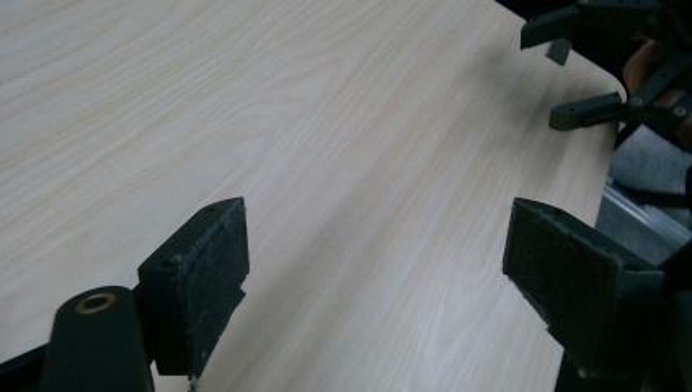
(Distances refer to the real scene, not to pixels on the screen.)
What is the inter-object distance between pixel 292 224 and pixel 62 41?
0.20m

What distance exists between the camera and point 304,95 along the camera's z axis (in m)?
0.26

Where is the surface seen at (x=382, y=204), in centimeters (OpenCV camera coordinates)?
(2.4, 0.6, 23.4)

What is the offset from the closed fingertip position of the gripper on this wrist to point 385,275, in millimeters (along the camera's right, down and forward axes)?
(14, 39, 98)

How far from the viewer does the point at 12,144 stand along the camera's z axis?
0.638ft

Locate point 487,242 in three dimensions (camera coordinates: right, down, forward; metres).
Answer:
(0.095, 0.031, 0.240)

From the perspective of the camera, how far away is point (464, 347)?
0.664 ft

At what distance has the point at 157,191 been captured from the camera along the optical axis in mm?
202

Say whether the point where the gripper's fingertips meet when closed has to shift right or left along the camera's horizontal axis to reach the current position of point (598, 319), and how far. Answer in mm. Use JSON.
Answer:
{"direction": "right", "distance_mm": 38}

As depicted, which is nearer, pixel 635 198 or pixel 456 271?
pixel 456 271

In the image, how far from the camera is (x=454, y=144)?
10.85 inches

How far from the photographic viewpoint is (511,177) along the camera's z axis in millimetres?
274

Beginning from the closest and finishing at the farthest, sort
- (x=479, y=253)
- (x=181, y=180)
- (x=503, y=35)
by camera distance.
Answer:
1. (x=181, y=180)
2. (x=479, y=253)
3. (x=503, y=35)

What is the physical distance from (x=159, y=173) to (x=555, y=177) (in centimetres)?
29.0

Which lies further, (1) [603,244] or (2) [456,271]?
(2) [456,271]

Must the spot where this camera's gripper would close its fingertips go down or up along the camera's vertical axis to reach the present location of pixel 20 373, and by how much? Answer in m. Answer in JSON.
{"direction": "down", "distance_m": 0.021}

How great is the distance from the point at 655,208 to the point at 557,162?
1.32m

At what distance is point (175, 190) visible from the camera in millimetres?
205

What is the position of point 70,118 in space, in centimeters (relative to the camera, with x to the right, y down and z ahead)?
(-16.4, -4.7, 21.0)

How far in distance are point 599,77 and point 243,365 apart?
1.395ft

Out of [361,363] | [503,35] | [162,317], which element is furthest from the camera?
[503,35]

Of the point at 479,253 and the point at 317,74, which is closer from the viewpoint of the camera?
the point at 479,253

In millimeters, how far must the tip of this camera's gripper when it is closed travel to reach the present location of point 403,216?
123

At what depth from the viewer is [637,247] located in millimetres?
1141

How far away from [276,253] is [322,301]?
0.121 feet

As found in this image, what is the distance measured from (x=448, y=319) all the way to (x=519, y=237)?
0.13 m

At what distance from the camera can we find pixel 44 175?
19.1 centimetres
